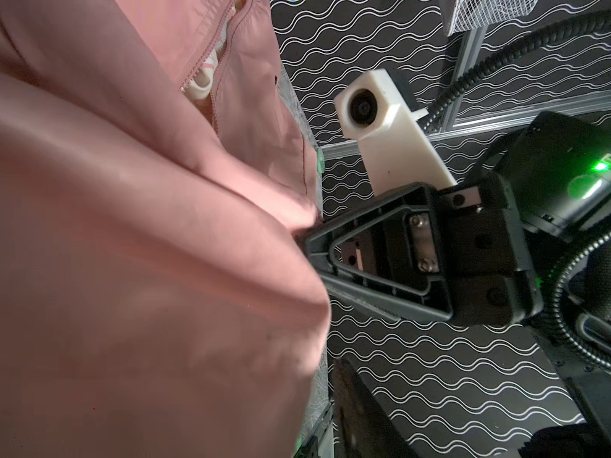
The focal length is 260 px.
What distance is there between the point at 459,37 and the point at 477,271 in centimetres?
65.6

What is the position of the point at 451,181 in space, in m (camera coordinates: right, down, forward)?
(0.084, -0.026, 0.154)

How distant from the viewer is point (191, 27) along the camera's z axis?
177mm

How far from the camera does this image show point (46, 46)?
0.264 feet

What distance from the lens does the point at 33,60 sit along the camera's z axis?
0.081 meters

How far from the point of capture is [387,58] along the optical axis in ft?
2.057

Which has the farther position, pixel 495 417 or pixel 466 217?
pixel 495 417

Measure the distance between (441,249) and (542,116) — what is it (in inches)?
4.78

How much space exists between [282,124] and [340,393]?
1.121 ft

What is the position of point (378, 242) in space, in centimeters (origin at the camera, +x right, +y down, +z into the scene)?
(4.0, 0.7, 14.8)

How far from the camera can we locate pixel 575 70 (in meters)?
0.633

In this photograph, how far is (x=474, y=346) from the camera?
69.3 cm

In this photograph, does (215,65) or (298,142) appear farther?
(298,142)

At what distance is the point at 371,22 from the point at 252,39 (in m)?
0.378

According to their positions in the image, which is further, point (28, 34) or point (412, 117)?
point (412, 117)

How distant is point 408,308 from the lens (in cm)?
13.0

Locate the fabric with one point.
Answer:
(102, 237)

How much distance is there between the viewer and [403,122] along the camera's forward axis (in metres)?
0.159
